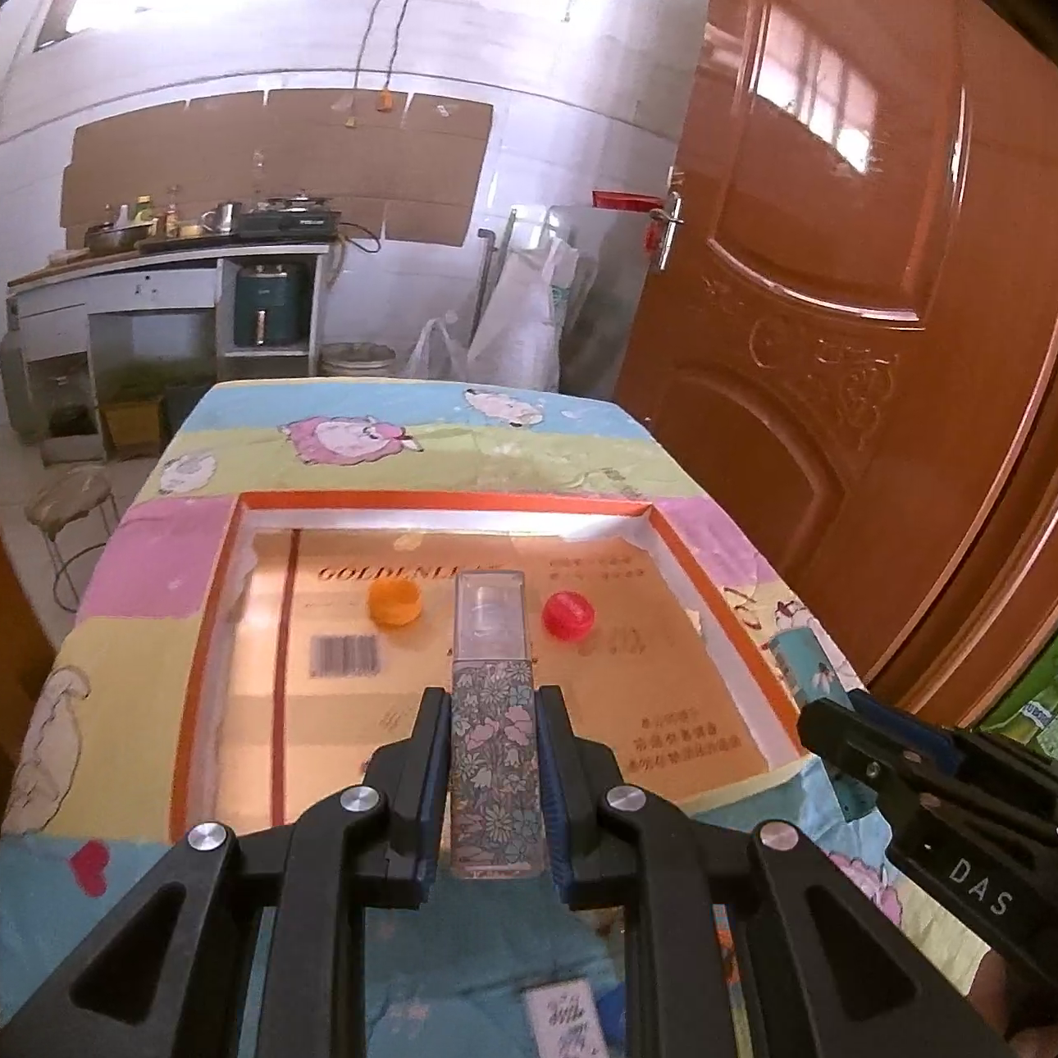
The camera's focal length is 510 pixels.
Could you tell me whether the red lid seen at [565, 614] would fit into a gap 1cm wide? True or false?
=> false
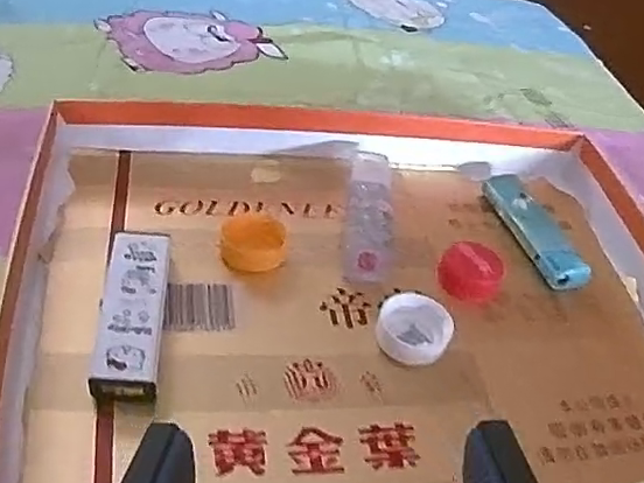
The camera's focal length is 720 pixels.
Could you tell me whether the white cap seen at [414, 326] would fit into a gap 2cm wide? True or false?
=> false
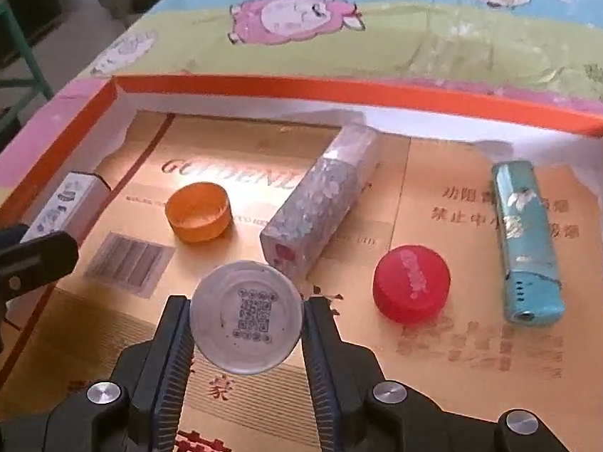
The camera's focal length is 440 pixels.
Could you tell me whether the orange cap would fit into a gap 1.6cm wide? True or false?
=> false
